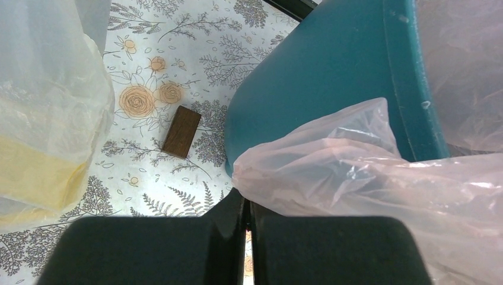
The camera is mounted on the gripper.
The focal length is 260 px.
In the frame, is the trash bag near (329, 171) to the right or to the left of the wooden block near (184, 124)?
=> right
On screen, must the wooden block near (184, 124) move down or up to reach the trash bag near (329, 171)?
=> down
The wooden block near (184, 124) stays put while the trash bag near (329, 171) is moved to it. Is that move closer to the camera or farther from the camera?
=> farther
